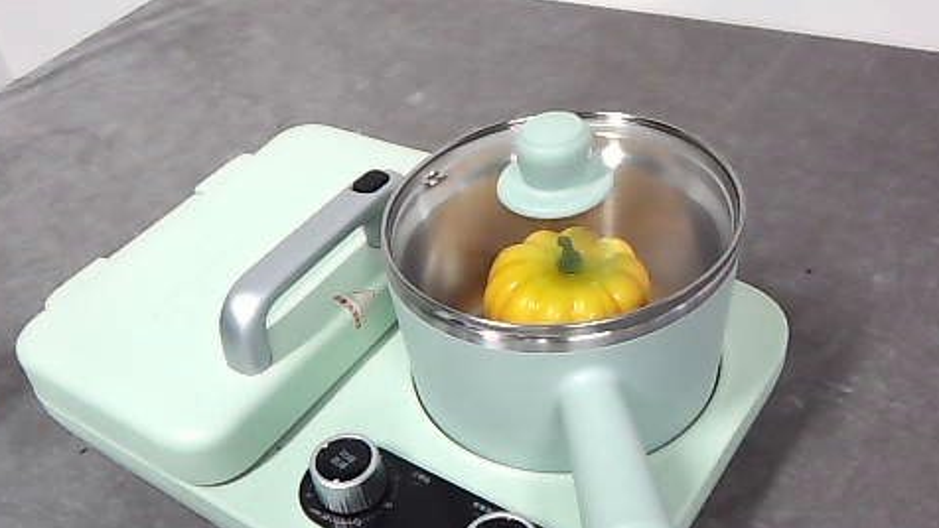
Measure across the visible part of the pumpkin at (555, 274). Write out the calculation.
Actual span ≈ 7.6 cm
Endpoints: (488, 274), (648, 274)
Span in the image = 648 - 488 = 160 px
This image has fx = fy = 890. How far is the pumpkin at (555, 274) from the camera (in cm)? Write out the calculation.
Depth = focal length * actual span / span in the image = 890 * 7.6 / 160 = 42.3 cm
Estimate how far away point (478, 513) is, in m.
0.395
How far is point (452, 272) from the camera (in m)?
0.438
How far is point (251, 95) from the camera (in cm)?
82.9
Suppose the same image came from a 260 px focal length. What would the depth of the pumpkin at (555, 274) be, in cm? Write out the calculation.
Depth = focal length * actual span / span in the image = 260 * 7.6 / 160 = 12.3 cm
